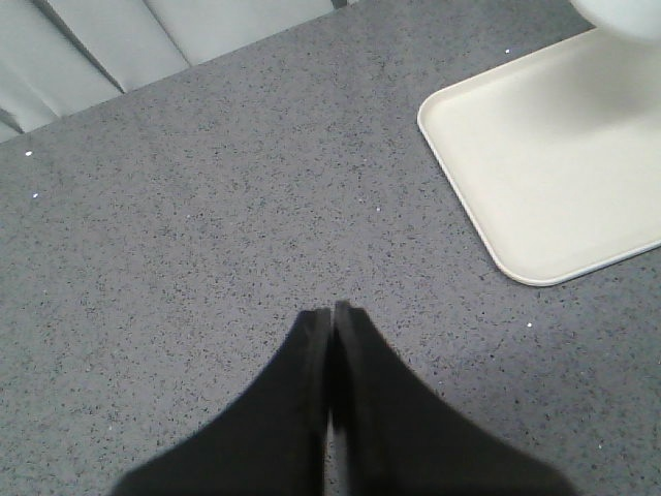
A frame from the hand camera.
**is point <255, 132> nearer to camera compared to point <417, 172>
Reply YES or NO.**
NO

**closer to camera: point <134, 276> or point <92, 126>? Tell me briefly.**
Should be point <134, 276>.

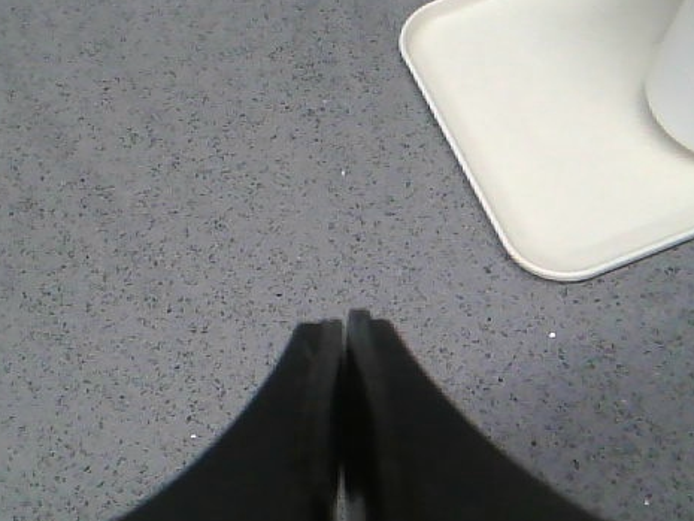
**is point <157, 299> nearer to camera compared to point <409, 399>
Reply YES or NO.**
NO

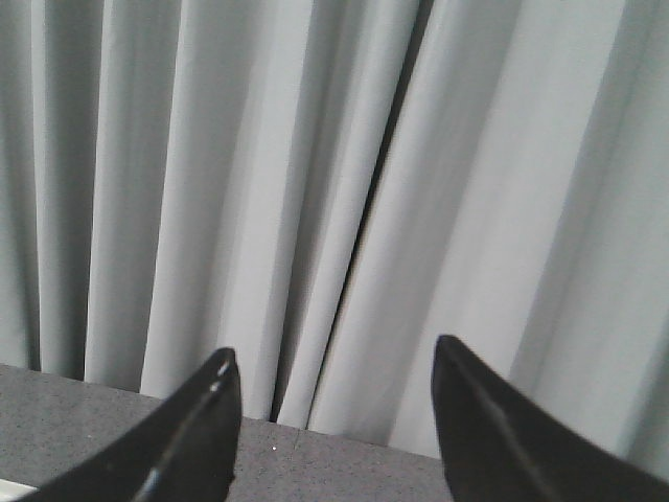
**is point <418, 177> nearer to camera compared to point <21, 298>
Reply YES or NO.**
YES

